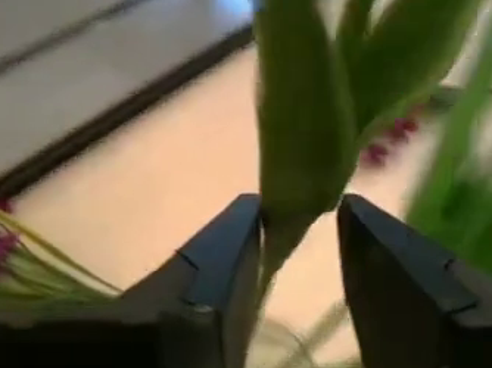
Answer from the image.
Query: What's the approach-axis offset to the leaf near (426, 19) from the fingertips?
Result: approx. 0.012 m
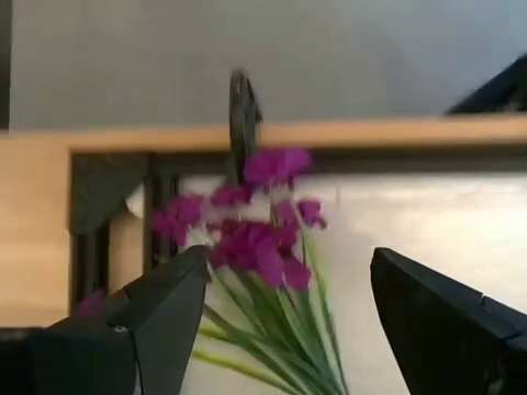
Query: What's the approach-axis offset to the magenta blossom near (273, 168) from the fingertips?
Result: approx. 0.139 m
